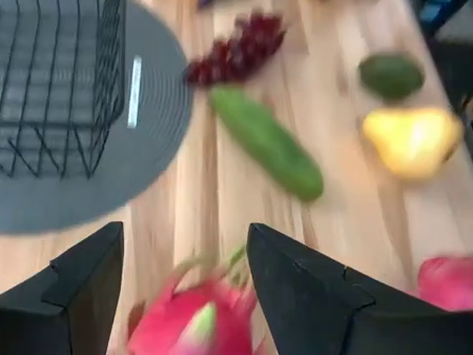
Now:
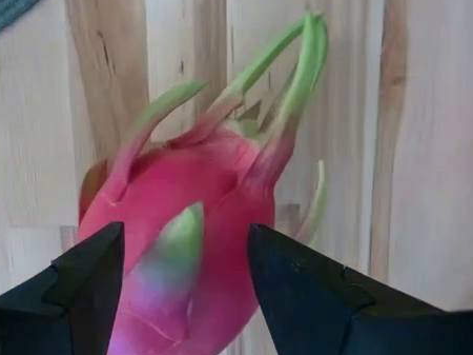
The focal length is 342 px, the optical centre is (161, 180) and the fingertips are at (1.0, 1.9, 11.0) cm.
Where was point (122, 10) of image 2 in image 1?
[162, 217]
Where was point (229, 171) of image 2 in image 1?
[225, 302]
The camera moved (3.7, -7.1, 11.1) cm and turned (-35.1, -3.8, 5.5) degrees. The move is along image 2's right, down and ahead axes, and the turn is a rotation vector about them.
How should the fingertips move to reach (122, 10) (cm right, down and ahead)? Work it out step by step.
In image 1: (162, 217)
Lens distortion: small
Corrected for the turn = (162, 217) rotated by (35.1, 3.8, -5.5) degrees = (180, -11)
Parallax in x = 180 − 122 = 58 px
Pixels from centre = 180 − 161 = 19 px
Depth = (focal length × move right − pixels from centre × move ahead) / parallax = (342 × 3.7 − 19 × 11.1) / 58 = (1265.4 − 210.9) / 58 = 1054.5 / 58 = 18.2 cm
Right of the camera = (x − centre x) × depth / focal length = (122 − 161) × 18.2 / 342 = -2.1 cm
Down from the camera = (y − centre y) × depth / focal length = (10 − 180) × 18.2 / 342 = -9.0 cm
Offset = (right, down, depth) − fingertips = (-2.1, -9.0, 18.2) − (1.0, 1.9, 11.0) = (-3.1, -10.9, 7.2) cm
Between the fingers? no
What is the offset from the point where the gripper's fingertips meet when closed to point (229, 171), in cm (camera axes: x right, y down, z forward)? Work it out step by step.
In image 1: (225, 302)
Lens distortion: small
Corrected for the turn = (225, 302) rotated by (35.1, 3.8, -5.5) degrees = (249, 78)
Parallax in y = 78 − 171 = -93 px
Pixels from centre = 78 − 180 = -102 px
Depth = (focal length × move down − pixels from centre × move ahead) / parallax = (342 × (-7.1) − (-102) × 11.1) / (-93) = (-2428.2 − (-1132.2)) / (-93) = -1296 / (-93) = 13.9 cm
Right of the camera = (x − centre x) × depth / focal length = (229 − 161) × 13.9 / 342 = 2.8 cm
Down from the camera = (y − centre y) × depth / focal length = (171 − 180) × 13.9 / 342 = -0.4 cm
Offset = (right, down, depth) − fingertips = (2.8, -0.4, 13.9) − (1.0, 1.9, 11.0) = (1.8, -2.3, 2.9) cm
Between the fingers? no
